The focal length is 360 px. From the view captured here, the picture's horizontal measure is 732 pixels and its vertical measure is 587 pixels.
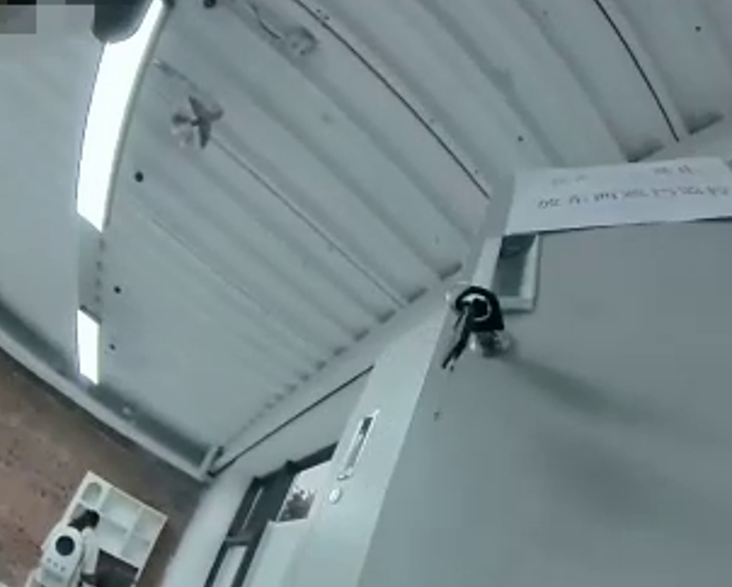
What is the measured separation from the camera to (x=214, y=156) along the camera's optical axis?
1887 millimetres

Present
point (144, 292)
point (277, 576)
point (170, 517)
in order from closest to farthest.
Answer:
point (277, 576) → point (144, 292) → point (170, 517)

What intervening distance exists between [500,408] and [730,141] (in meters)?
1.458

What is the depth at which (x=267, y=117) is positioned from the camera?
1.686m

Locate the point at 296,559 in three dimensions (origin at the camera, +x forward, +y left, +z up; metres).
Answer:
(0.375, 0.102, -0.308)

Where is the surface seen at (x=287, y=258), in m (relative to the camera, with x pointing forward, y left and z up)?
(2.126, 0.428, 0.196)

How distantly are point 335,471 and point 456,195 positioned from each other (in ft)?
4.516

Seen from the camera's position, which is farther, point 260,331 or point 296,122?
point 260,331

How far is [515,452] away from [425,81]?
60.24 inches

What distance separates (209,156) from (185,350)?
5.870 ft

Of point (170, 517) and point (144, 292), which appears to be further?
point (170, 517)

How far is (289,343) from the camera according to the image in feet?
8.527

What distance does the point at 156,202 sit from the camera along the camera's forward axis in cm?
219.3

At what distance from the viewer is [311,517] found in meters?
0.421

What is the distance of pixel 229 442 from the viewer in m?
4.147

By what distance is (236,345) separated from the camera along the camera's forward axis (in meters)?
2.809

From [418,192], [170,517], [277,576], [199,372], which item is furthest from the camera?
[170,517]

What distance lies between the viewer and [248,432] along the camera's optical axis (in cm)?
364.4

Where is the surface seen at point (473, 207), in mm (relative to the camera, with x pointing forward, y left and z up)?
(1590, -445, 385)

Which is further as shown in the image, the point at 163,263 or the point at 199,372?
the point at 199,372

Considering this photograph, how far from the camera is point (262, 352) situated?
277.2 cm

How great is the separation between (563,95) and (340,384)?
186.9 centimetres

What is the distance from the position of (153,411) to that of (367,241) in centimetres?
385.9
